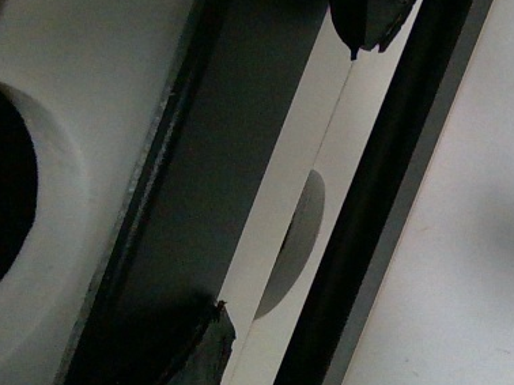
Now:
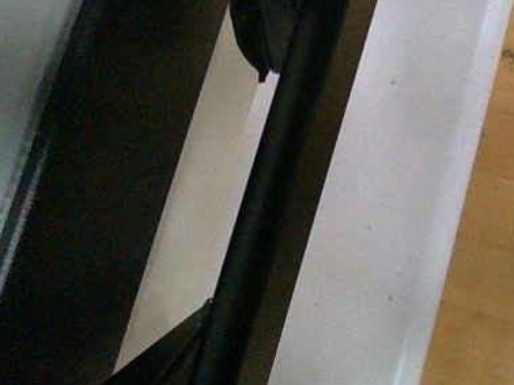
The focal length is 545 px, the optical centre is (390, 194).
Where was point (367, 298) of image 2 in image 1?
out of view
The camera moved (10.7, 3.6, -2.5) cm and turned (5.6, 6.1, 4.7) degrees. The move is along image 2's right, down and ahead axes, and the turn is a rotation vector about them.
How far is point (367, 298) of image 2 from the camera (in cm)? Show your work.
In image 1: out of view, so can't triangulate
Estimated depth ≈ 24.9 cm
